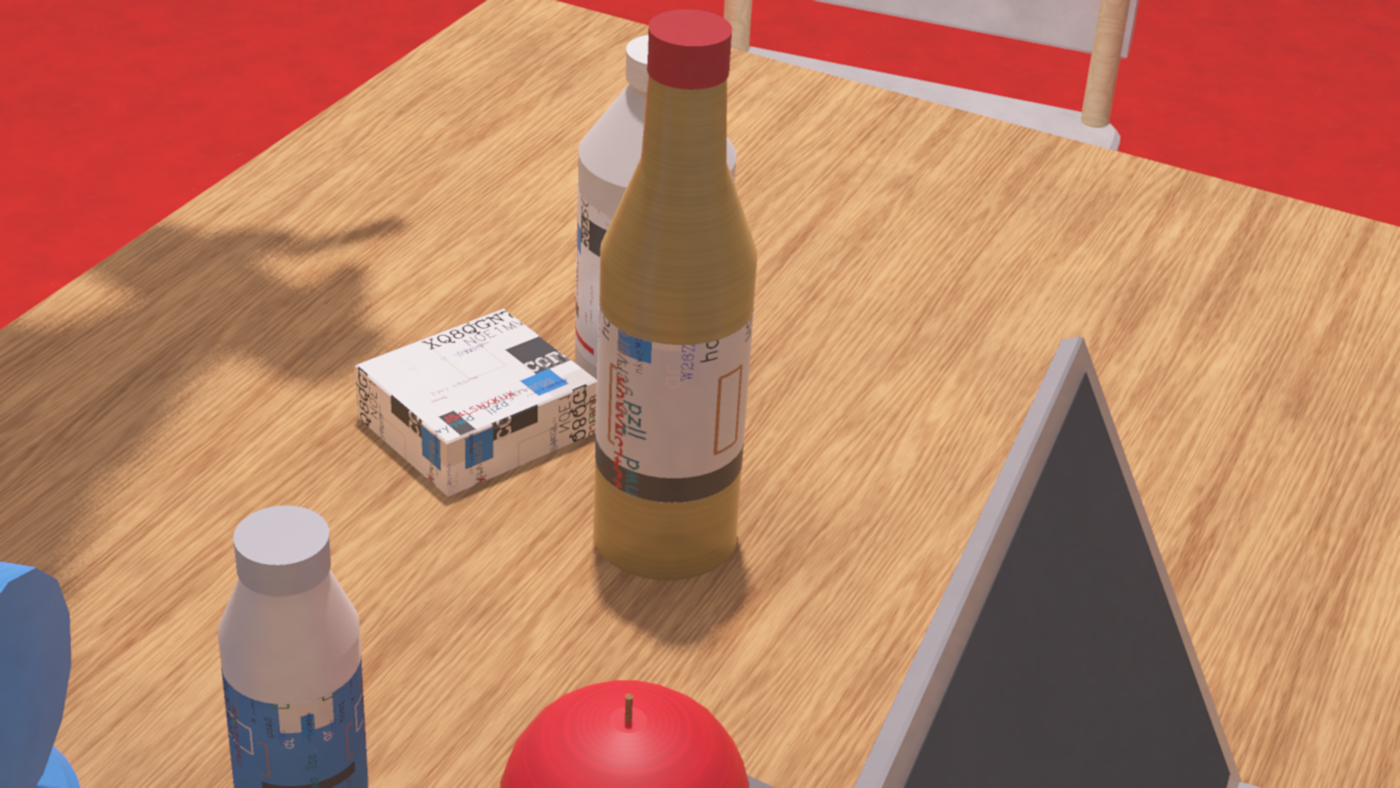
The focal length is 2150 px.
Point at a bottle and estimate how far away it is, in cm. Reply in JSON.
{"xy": [675, 322], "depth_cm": 80.2}
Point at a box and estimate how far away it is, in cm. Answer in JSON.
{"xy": [476, 401], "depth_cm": 91.9}
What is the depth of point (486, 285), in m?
1.049
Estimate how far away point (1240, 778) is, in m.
0.779
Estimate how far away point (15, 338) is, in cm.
99.2
